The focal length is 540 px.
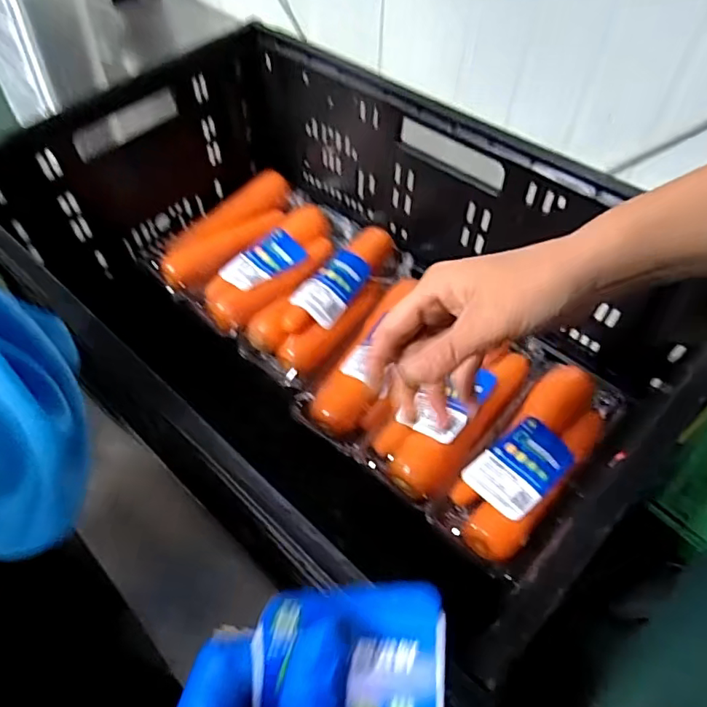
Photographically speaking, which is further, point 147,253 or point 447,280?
point 147,253

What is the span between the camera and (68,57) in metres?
0.72

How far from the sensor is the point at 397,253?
0.69 metres

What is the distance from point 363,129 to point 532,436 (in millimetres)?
377

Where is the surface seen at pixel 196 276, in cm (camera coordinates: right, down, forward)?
(-19.8, -9.5, 66.9)

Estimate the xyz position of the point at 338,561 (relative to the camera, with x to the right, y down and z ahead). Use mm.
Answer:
(-8, 107, 271)

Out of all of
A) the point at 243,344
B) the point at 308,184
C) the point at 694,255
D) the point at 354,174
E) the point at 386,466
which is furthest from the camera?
the point at 308,184

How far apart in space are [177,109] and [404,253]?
1.036 ft

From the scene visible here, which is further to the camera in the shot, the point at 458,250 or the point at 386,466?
the point at 458,250

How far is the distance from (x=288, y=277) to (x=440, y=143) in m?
0.22

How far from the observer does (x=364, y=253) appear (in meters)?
0.66

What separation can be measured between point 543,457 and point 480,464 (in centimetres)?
6.0

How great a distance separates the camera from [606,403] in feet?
1.87

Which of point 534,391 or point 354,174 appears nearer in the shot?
point 534,391

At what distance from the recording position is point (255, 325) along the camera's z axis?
601 millimetres

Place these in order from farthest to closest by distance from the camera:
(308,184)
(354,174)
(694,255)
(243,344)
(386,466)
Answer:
(308,184) > (354,174) > (243,344) > (386,466) > (694,255)

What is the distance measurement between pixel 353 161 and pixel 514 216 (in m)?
0.22

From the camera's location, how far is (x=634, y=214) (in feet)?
0.95

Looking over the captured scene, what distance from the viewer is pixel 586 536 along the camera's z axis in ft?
0.94

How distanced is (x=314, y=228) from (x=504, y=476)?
15.07 inches

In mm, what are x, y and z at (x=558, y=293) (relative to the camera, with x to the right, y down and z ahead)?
(105, -30, 286)

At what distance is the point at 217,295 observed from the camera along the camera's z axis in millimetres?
629

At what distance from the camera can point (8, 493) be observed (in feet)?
0.86
